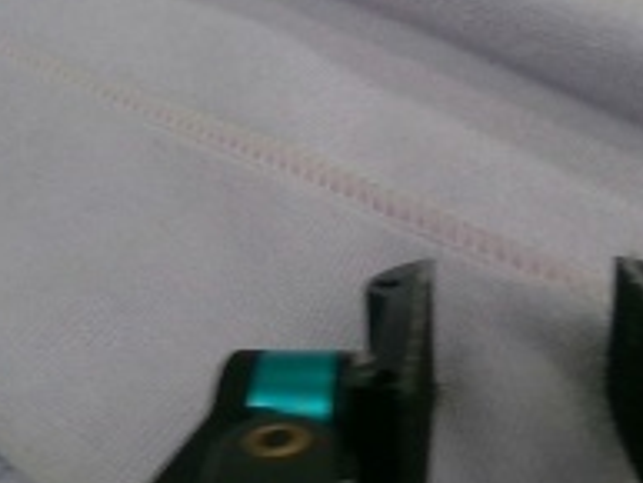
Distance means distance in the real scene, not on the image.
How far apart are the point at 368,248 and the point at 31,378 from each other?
0.051 meters

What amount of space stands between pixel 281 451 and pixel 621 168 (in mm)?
79

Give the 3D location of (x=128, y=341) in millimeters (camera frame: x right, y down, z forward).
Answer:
(-27, 15, 110)

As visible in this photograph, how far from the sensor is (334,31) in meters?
0.152

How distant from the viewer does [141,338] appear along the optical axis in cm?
11.0

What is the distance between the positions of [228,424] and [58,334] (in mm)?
51

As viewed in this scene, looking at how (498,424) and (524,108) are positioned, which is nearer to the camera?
(498,424)

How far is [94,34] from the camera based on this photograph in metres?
0.173

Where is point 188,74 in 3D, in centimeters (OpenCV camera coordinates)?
(-2.5, -3.3, 15.2)

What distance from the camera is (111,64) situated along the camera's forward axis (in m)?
0.162

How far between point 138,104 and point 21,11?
0.056 m

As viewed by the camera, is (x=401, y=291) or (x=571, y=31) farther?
(x=571, y=31)

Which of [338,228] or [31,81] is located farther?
[31,81]

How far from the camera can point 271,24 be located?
0.159 metres

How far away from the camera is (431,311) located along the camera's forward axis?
92 millimetres

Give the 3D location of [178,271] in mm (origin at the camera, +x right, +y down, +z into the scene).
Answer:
(-21, 5, 117)

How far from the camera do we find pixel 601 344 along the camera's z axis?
0.094 m

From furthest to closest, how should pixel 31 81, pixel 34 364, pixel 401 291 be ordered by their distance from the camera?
pixel 31 81
pixel 34 364
pixel 401 291

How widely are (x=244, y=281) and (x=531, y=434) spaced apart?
48 millimetres

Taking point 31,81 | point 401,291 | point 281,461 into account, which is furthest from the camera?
point 31,81

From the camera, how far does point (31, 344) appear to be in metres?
0.114

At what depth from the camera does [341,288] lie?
0.106 meters
